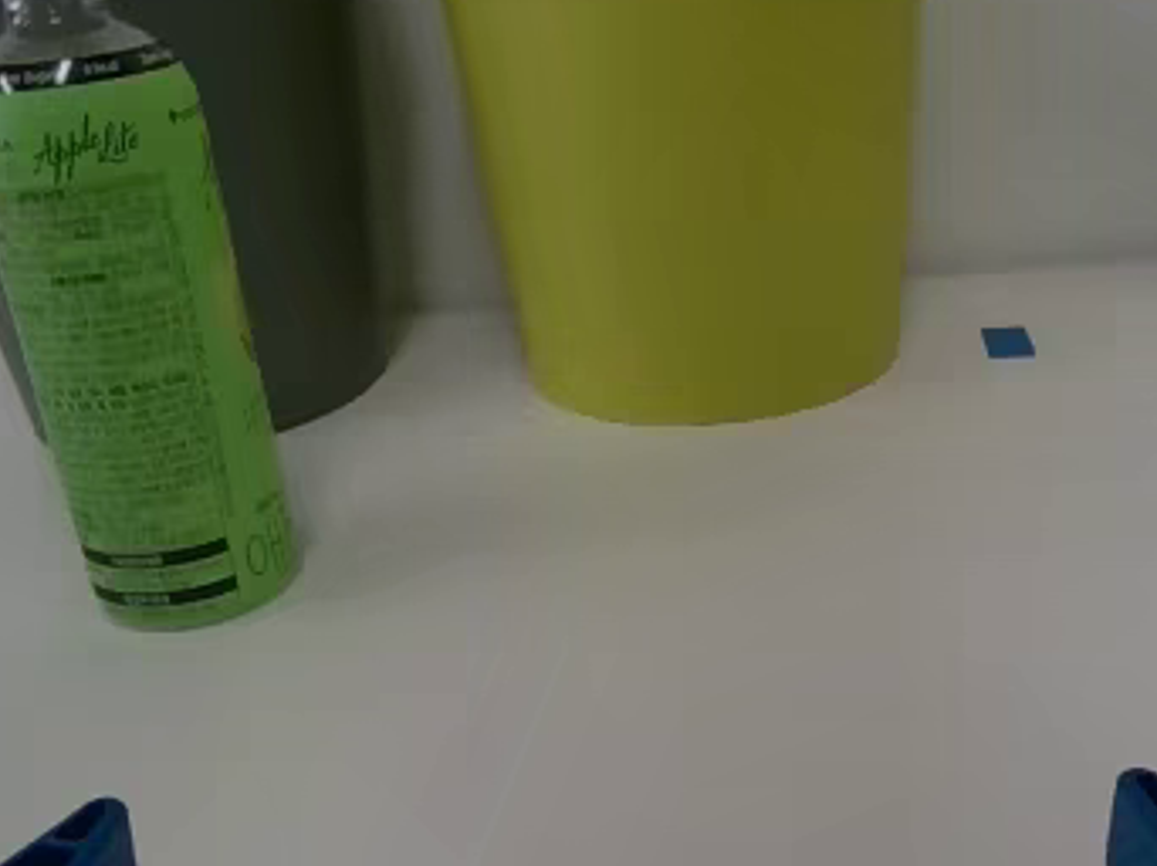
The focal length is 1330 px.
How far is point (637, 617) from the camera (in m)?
0.383
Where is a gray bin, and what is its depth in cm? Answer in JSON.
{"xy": [309, 82], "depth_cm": 51.3}
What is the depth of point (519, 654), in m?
0.372
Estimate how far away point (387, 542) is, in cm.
44.4
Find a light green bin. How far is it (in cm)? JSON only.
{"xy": [691, 82], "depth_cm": 45.0}
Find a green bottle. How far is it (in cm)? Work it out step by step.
Pixel: (130, 309)
Edges: (1, 289), (228, 232)
Size in the image = √((228 − 1)² + (289 − 232)²) = 234 px
Physical size ≈ 6.3 cm
Depth = focal length × physical size / size in the image = 1330 × 6.3 / 234 = 35.8 cm
